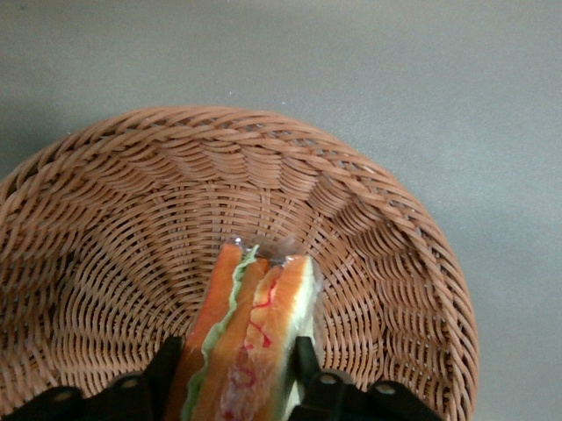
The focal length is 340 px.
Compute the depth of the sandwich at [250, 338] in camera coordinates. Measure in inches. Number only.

5.4

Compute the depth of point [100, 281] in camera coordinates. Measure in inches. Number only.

8.3

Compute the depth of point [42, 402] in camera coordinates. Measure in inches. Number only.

3.8

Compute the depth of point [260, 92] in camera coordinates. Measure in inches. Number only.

8.2

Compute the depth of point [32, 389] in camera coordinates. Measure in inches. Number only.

8.3

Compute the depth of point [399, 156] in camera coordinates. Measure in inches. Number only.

8.5

